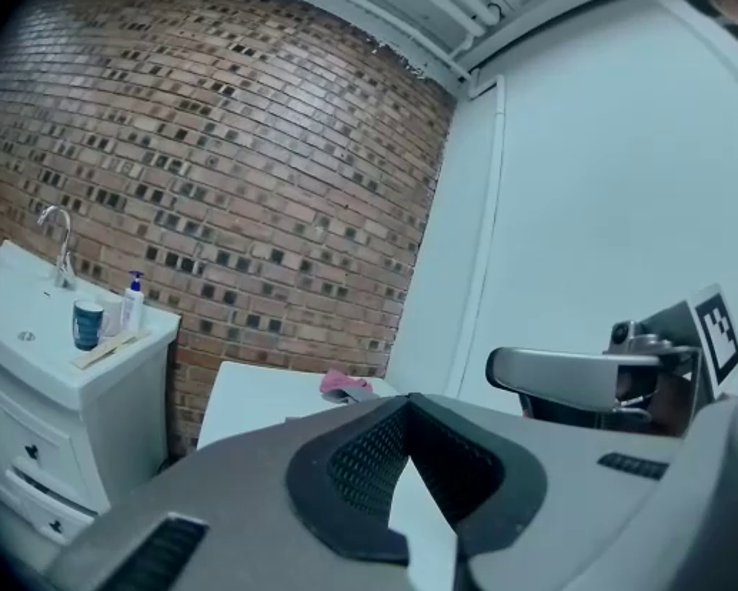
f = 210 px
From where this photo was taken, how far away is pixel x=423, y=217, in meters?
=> 0.983m.
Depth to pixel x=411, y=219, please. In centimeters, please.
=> 95.8cm.
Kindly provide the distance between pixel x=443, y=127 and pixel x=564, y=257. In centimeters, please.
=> 105.4cm.
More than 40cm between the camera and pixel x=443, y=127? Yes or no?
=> Yes.
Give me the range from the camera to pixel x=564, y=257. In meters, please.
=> 0.404m.
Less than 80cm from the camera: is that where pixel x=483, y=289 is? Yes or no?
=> Yes.
